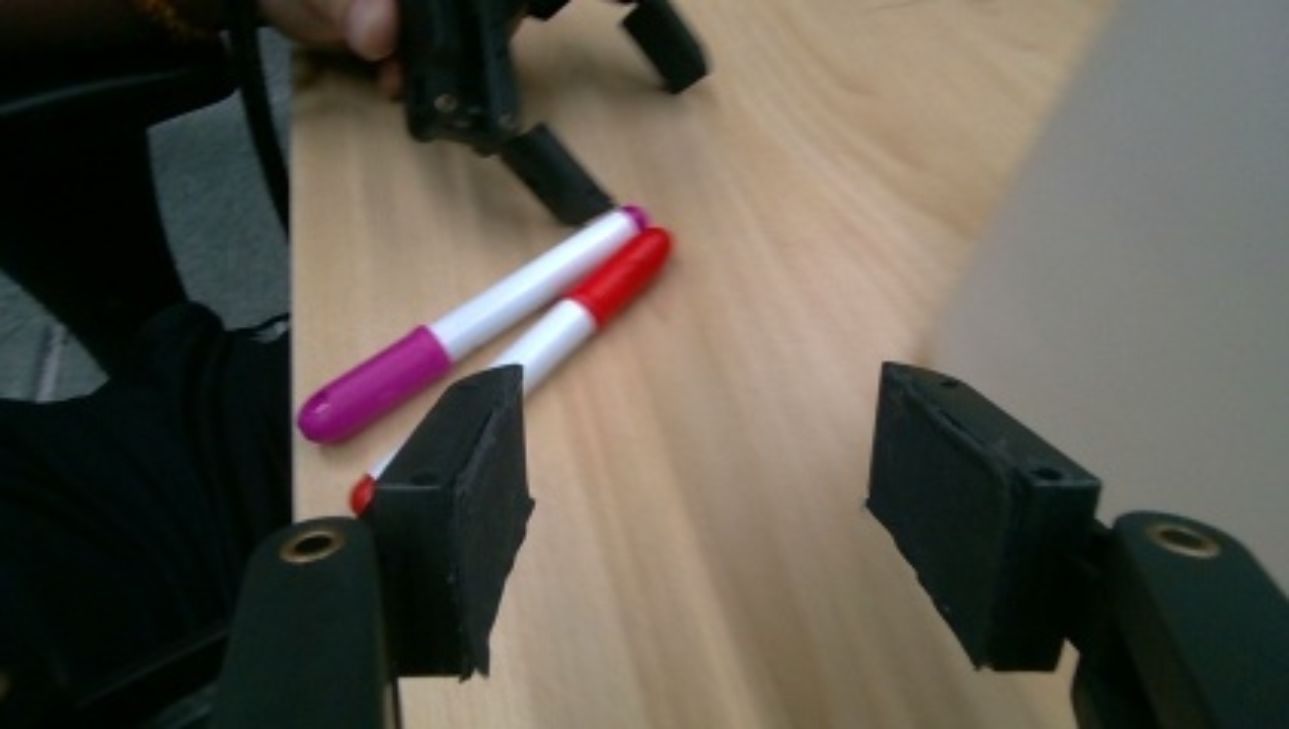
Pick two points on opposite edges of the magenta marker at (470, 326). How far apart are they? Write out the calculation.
Physical span ≈ 13.3 cm
Edges: (302, 433), (644, 216)
Span in pixels = √((644 − 302)² + (433 − 216)²) = 405 px
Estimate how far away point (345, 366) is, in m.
0.22
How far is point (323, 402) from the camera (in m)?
0.19
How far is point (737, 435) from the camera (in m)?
0.21
